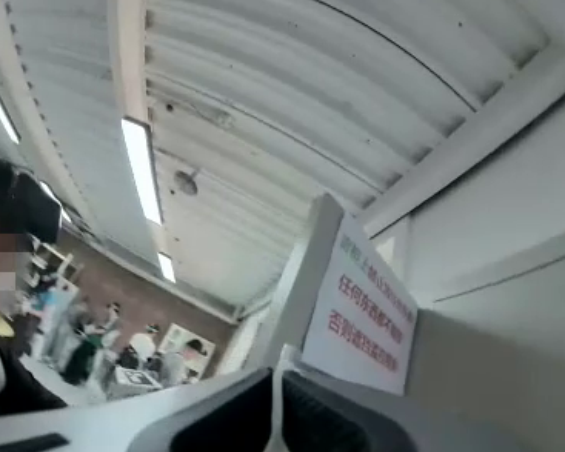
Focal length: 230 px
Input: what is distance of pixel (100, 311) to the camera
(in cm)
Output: 398.9 cm
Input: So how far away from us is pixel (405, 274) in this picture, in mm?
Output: 1057 mm
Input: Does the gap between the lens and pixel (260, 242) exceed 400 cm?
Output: no
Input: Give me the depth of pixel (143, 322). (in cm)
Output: 427.2 cm
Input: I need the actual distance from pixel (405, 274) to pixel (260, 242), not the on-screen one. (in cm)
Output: 169.6 cm
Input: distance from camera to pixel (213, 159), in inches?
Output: 71.9 in
